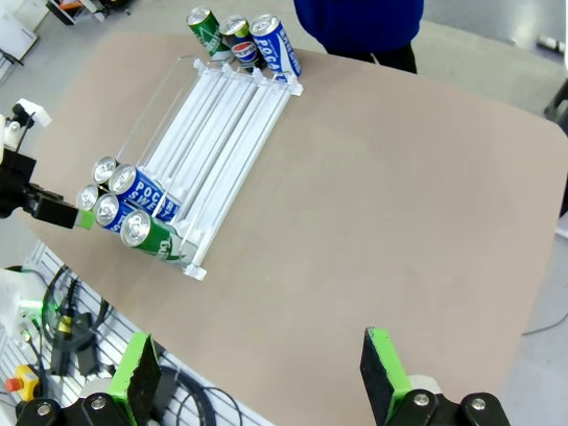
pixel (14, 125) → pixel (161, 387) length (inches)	22.7
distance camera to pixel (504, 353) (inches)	16.7
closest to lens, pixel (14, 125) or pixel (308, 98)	pixel (14, 125)
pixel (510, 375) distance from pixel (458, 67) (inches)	52.9
